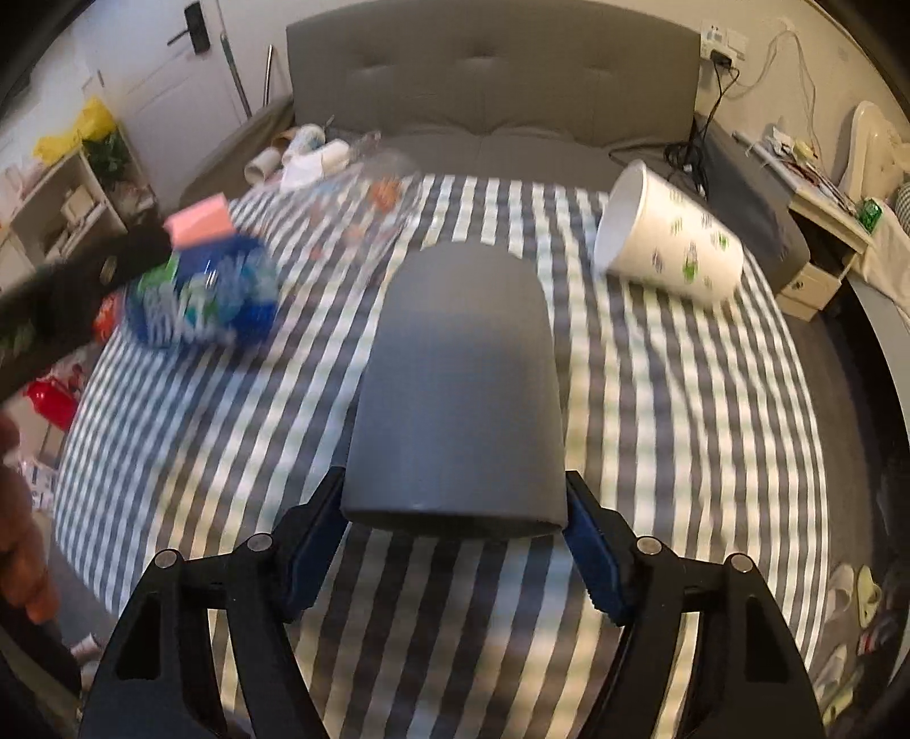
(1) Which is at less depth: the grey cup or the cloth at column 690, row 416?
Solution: The grey cup, I think.
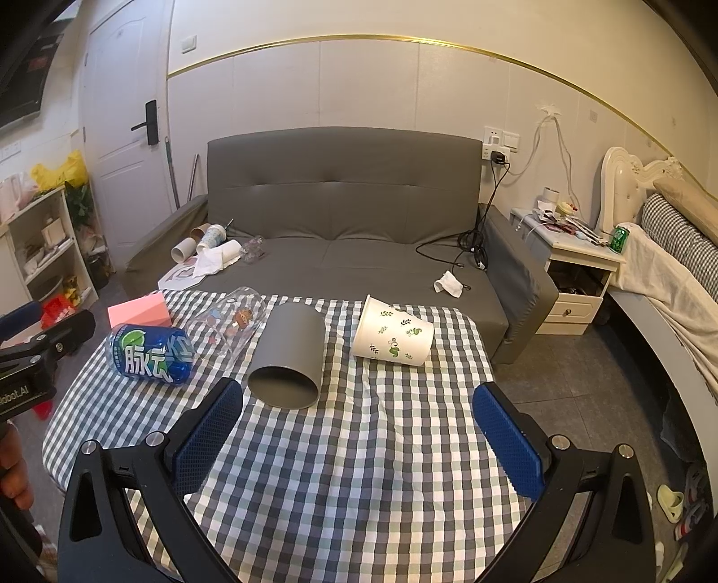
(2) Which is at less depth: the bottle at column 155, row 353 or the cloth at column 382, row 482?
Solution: The cloth, I think.
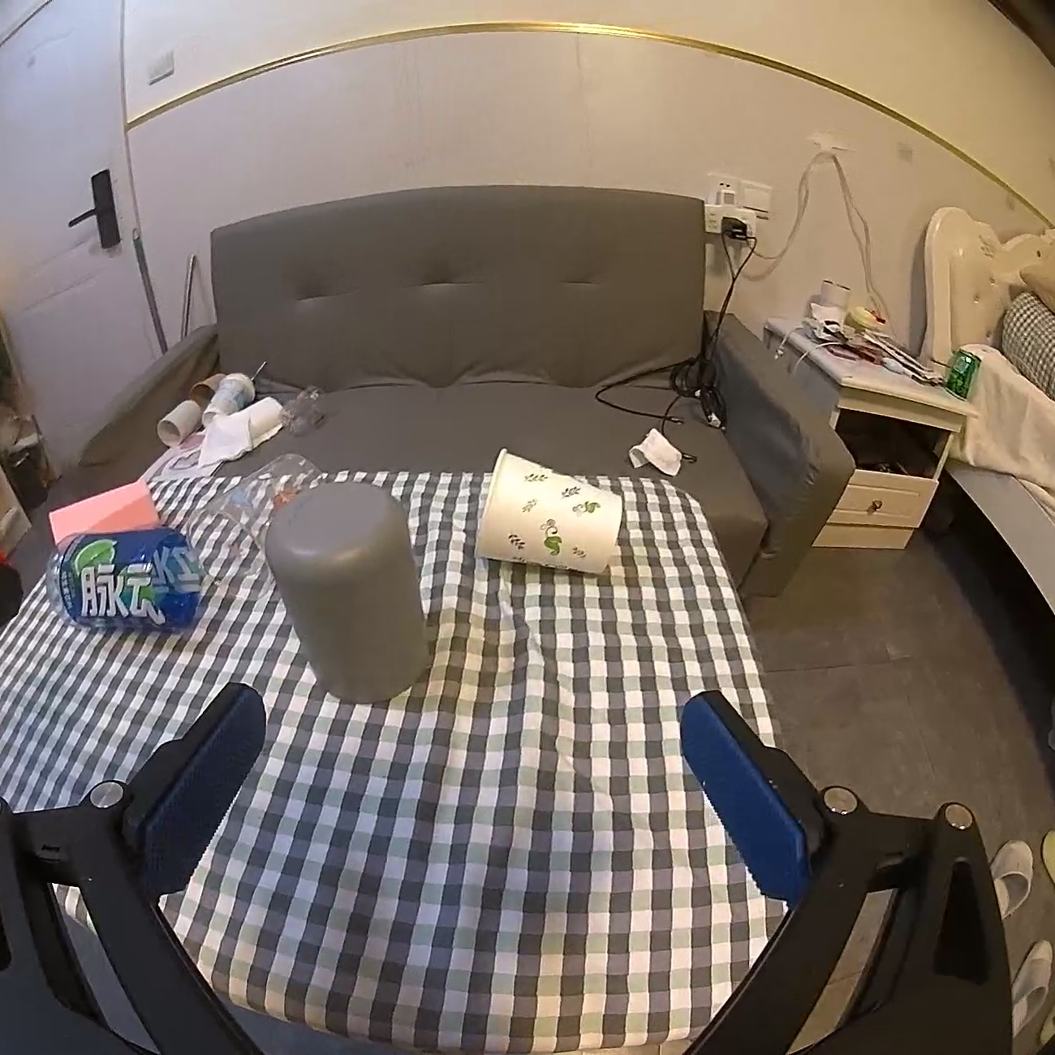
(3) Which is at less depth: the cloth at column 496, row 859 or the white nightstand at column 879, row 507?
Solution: The cloth, I think.
